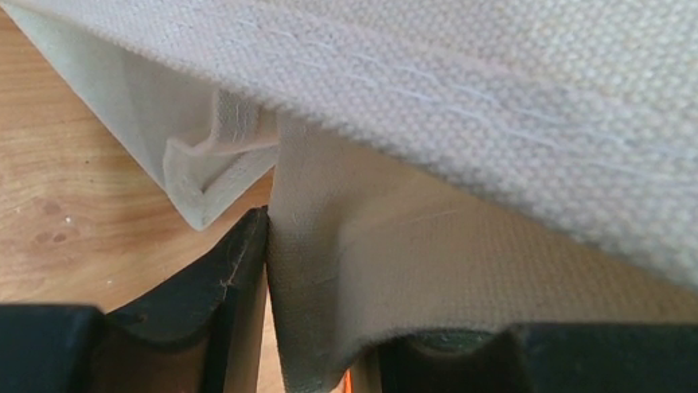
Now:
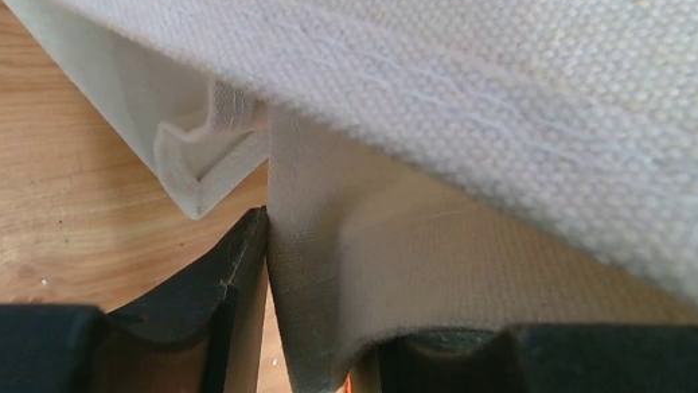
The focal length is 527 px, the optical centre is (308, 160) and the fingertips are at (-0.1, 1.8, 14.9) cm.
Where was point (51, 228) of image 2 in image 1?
[78, 167]
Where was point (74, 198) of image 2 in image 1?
[101, 139]
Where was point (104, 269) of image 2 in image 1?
[126, 211]
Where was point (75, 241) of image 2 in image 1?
[100, 182]
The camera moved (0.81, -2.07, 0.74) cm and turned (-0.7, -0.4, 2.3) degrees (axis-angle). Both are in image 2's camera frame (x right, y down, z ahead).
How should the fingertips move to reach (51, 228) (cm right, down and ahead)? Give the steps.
Match in image 1: (78, 167)
Lens distortion: small
Corrected for the turn = (78, 167) rotated by (0.7, 0.4, -2.3) degrees = (83, 170)
Disparity in y = 170 - 228 = -58 px
Pixels from centre = 170 - 160 = 10 px
Depth = (focal length × move down - pixels from centre × move ahead) / disparity = (527 × (-2.07) - 10 × 0.74) / (-58) = (-1090.89 - 7.4) / (-58) = -1098.29 / (-58) = 18.9 cm
Right of the camera = (x - centre x) × depth / focal length = (51 - 308) × 18.9 / 527 = -9.2 cm
Down from the camera = (y - centre y) × depth / focal length = (228 - 160) × 18.9 / 527 = 2.4 cm
Offset = (right, down, depth) - fingertips = (-9.2, 2.4, 18.9) - (-0.1, 1.8, 14.9) = (-9.1, 0.6, 4.0) cm
Between the fingers? no
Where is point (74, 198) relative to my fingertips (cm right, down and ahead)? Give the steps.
Match in image 1: (101, 139)
Lens distortion: small
Corrected for the turn = (101, 139) rotated by (0.7, 0.4, -2.3) degrees = (104, 141)
Disparity in y = 141 - 198 = -57 px
Pixels from centre = 141 - 160 = -19 px
Depth = (focal length × move down - pixels from centre × move ahead) / disparity = (527 × (-2.07) - (-19) × 0.74) / (-57) = (-1090.89 - (-14.06)) / (-57) = -1076.83 / (-57) = 18.9 cm
Right of the camera = (x - centre x) × depth / focal length = (74 - 308) × 18.9 / 527 = -8.4 cm
Down from the camera = (y - centre y) × depth / focal length = (198 - 160) × 18.9 / 527 = 1.4 cm
Offset = (right, down, depth) - fingertips = (-8.4, 1.4, 18.9) - (-0.1, 1.8, 14.9) = (-8.3, -0.4, 4.0) cm
Between the fingers? no
